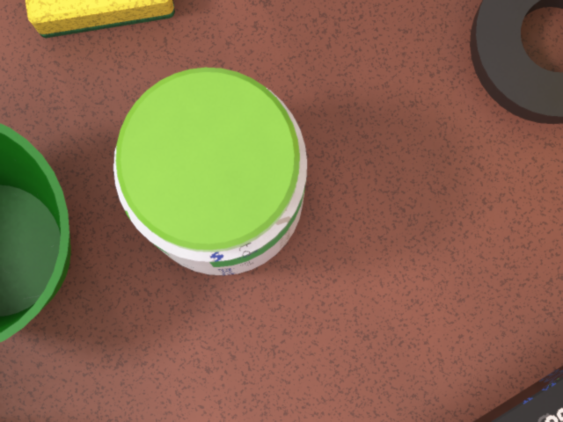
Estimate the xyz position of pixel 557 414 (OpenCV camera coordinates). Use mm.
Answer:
(107, 79, 539)

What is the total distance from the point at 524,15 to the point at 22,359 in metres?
0.250

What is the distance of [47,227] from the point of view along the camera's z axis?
0.576m

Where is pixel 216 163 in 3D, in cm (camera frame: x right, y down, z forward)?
(-2.2, -1.6, 46.9)

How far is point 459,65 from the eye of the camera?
1.927ft

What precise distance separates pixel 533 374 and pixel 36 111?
23.4 cm

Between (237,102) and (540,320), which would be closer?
(237,102)

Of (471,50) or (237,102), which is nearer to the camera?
(237,102)

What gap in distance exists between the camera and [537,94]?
567 mm

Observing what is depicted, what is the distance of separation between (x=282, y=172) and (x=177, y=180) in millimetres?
36

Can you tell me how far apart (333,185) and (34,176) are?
12.7 centimetres

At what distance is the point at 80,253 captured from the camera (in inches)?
22.81

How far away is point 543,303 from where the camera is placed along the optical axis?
0.577 meters

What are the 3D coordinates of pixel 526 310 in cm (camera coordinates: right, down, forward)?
(10.1, 4.1, 57.7)

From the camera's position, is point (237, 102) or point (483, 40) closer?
point (237, 102)

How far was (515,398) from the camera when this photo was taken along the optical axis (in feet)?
1.841

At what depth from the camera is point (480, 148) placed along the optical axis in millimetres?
584

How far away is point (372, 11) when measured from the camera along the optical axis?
0.590 metres

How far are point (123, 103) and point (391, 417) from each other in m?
0.172

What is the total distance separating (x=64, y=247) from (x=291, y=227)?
0.091 meters

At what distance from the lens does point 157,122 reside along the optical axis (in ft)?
1.542
